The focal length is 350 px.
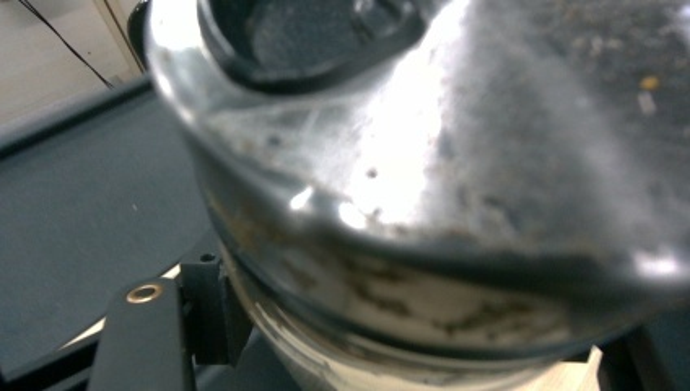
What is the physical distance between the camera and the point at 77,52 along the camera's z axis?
70.07 inches

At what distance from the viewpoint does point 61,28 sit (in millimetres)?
1701

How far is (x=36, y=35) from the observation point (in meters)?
1.607

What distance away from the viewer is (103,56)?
6.251 ft

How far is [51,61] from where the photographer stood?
1674mm

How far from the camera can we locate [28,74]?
1603 mm

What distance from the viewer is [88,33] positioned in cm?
182.0
